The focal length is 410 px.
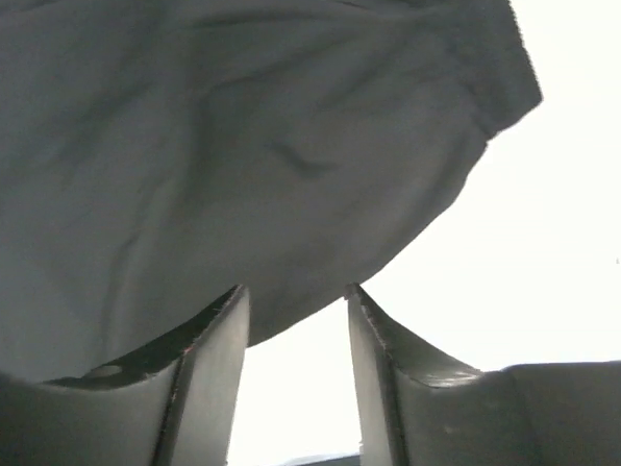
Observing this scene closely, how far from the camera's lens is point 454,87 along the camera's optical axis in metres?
0.261

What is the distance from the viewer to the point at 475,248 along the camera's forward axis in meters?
0.286

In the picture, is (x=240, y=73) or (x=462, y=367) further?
(x=240, y=73)

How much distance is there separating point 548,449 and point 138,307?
30.0 centimetres

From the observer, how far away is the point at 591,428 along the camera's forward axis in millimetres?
30

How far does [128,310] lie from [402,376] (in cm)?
27.1

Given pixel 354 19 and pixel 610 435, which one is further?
pixel 354 19

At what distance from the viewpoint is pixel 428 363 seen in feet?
0.248

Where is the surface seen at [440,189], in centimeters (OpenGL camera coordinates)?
(8.7, 2.9, -27.6)

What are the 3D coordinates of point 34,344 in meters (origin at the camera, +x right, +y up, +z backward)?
(-0.202, -0.082, -0.299)

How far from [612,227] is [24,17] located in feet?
1.335

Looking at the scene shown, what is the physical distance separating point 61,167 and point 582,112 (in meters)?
0.343

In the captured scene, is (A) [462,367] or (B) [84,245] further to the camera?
(B) [84,245]

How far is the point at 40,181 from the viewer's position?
0.272m

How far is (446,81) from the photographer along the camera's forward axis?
260mm

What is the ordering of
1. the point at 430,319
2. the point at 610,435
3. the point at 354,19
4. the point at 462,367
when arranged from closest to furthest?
the point at 610,435
the point at 462,367
the point at 354,19
the point at 430,319

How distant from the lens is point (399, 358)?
7.9 cm

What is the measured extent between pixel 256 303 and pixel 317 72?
160 mm

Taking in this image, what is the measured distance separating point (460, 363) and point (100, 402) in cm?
6.0

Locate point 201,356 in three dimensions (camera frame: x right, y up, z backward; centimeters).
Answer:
(-2.2, -2.5, -8.4)

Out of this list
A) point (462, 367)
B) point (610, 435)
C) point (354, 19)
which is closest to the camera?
point (610, 435)

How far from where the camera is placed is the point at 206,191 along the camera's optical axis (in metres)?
0.273

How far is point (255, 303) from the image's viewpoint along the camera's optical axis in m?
0.292
